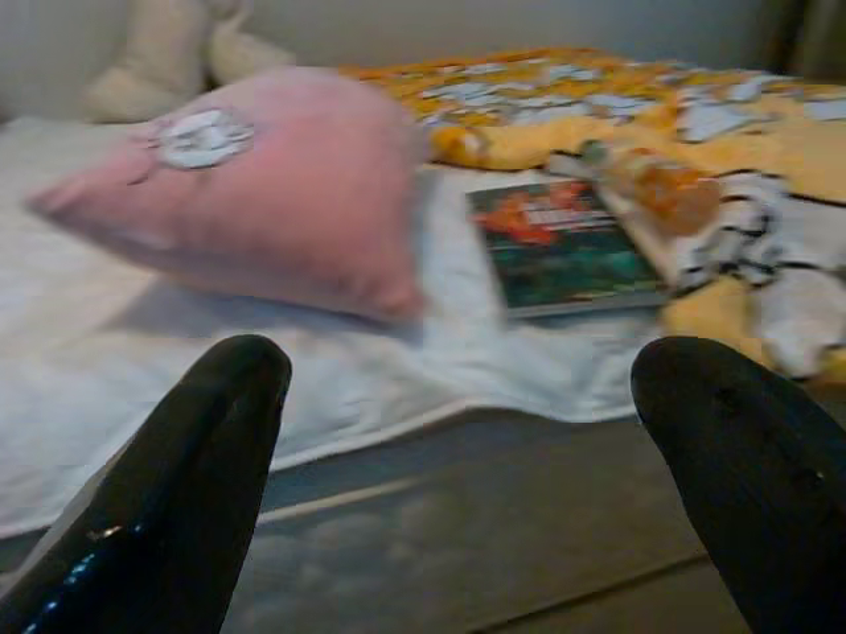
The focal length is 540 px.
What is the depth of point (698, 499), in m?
0.08
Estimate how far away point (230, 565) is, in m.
0.07
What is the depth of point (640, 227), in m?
0.50
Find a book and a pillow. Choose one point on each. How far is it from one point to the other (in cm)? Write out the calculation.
Book: at (563, 248), depth: about 47.9 cm
Pillow: at (251, 193), depth: about 37.0 cm
Difference in the image plane: about 24.4 cm
Depth difference = 47.9 - 37.0 = 10.9 cm
Total distance = sqrt(difference in the image plane^2 + depth difference^2) = sqrt(24.4^2 + 10.9^2) = 26.7 cm
